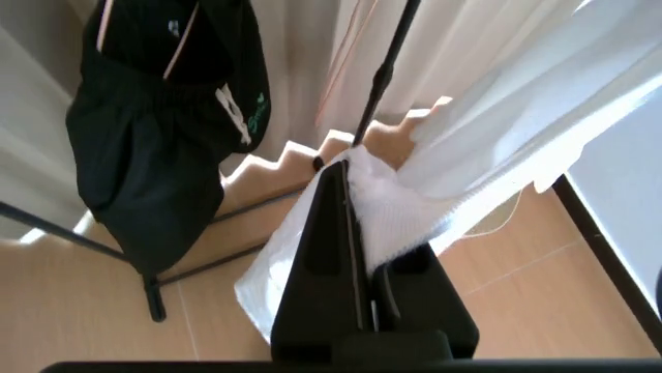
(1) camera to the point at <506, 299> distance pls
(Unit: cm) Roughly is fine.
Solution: Close to 137 cm.
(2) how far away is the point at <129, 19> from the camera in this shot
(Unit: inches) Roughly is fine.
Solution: Its depth is about 15 in.
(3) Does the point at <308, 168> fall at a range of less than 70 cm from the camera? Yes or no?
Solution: No.
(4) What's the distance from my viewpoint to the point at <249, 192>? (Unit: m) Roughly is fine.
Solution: Roughly 1.41 m from the viewpoint.
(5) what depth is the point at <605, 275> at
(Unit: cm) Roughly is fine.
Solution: 147 cm.
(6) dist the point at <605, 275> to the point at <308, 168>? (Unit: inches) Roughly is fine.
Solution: Around 54 in, point to point.
